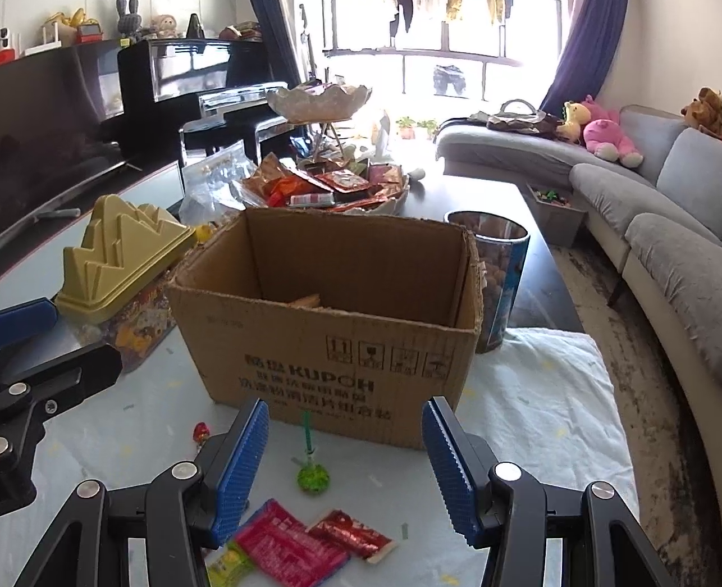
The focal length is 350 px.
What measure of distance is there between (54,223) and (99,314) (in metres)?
1.184

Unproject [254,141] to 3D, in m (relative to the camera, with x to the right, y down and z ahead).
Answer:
(-0.623, -0.907, 1.849)

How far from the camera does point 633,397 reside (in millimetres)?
751

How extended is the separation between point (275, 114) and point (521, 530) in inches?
96.87

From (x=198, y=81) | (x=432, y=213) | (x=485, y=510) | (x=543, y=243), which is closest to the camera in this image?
(x=485, y=510)

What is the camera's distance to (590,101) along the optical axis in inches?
71.99

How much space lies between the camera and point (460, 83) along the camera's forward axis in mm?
3431

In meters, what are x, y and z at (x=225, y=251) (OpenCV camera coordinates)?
(-0.133, -0.043, 0.322)

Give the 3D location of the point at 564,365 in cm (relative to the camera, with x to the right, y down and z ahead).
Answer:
(24.0, 8.1, 35.0)

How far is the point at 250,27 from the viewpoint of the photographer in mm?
2002

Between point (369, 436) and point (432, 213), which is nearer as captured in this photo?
point (369, 436)

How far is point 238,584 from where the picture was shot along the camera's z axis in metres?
0.177

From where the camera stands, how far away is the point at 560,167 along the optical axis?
150.7cm

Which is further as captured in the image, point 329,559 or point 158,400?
point 158,400

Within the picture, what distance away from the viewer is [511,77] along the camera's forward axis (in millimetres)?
3097

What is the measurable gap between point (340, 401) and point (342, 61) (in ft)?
14.316

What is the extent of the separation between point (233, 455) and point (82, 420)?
1.185 ft

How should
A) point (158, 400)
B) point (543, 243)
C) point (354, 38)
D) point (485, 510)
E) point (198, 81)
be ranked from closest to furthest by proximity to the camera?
point (485, 510)
point (158, 400)
point (543, 243)
point (198, 81)
point (354, 38)

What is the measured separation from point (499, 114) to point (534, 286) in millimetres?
1861

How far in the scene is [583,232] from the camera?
58.38 inches

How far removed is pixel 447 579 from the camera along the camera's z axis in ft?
0.606

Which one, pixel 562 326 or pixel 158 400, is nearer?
pixel 158 400
